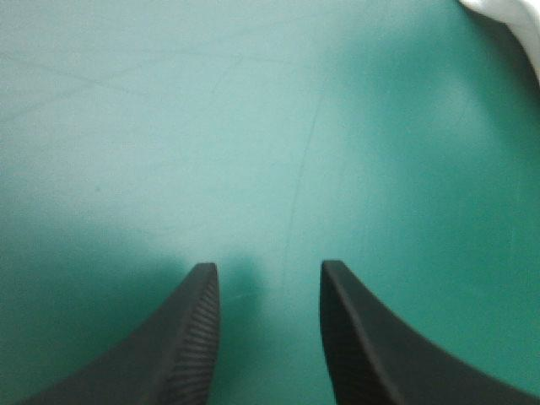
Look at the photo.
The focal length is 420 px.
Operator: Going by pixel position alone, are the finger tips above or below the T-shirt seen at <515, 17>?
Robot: below
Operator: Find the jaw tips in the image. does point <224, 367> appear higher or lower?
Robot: lower
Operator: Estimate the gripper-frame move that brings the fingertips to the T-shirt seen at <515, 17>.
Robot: 11.6 centimeters to the right / 7.4 centimeters up / 11.1 centimeters forward
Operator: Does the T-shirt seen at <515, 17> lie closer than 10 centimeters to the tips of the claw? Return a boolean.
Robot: false
